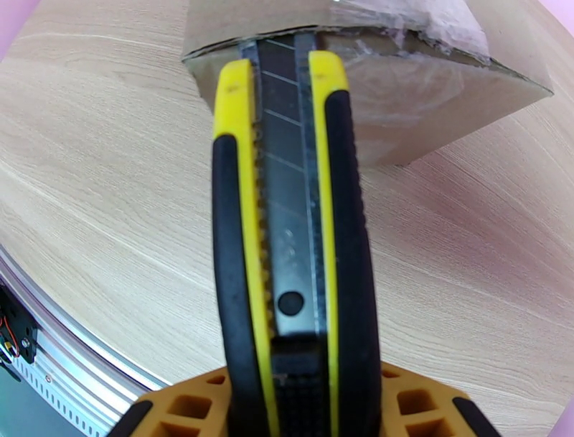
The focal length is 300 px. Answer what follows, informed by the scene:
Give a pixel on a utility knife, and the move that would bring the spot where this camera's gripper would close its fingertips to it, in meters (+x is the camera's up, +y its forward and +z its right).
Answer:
[290,237], offset (0.046, -0.028, -0.003)

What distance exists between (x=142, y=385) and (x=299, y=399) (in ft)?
0.831

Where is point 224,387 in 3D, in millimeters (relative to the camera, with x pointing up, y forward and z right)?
(-44, 71, -19)

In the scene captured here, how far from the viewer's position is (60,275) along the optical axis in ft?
0.734

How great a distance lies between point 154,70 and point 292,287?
10.35 inches

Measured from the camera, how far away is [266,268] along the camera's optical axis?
0.202 ft

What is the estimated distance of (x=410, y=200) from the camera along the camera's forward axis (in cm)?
23.4

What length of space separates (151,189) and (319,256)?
211mm

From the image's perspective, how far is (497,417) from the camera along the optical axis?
9.40 inches

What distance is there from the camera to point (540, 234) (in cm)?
24.0

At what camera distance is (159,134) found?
0.747 ft

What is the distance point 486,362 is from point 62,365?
45.9 centimetres

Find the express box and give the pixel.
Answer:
(430, 108)

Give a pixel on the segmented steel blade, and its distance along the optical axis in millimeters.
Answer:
(287,108), 64 millimeters

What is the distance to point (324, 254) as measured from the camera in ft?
0.195

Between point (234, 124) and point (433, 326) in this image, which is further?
point (433, 326)

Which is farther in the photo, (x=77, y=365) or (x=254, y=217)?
(x=77, y=365)

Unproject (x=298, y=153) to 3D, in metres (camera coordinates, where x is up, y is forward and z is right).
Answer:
(0.015, 0.063, 0.000)

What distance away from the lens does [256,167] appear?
0.062 m
